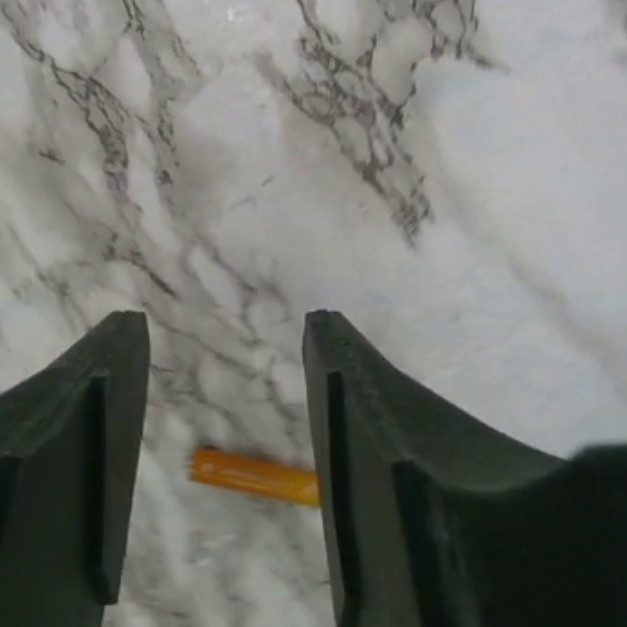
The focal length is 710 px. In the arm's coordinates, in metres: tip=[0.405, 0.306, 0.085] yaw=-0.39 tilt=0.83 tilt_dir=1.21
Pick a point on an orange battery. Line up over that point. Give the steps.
Orange battery: at (220, 469)
Where the gripper would land: (243, 290)
Gap right in the image ≈ -0.007 m
Gap up in the image ≈ -0.053 m
Image right, in the arm's axes = (cos(yaw), sin(yaw)) = (cos(-0.39), sin(-0.39)) = (0.925, -0.380)
Image up, in the arm's axes = (-sin(yaw), cos(yaw)) = (0.380, 0.925)
Move = gap right × image right + gap up × image up = -0.007 × (0.925, -0.380) + (-0.053) × (0.380, 0.925) = (-0.027, -0.046) m
Target = tip + move = (0.405, 0.306) + (-0.027, -0.046) = (0.378, 0.260) m
Length of the move = √((-0.027)² + (-0.046)²) = 0.053 m
Already lined up (within 0.02 m)? 0.053 ≥ 0.02, so no
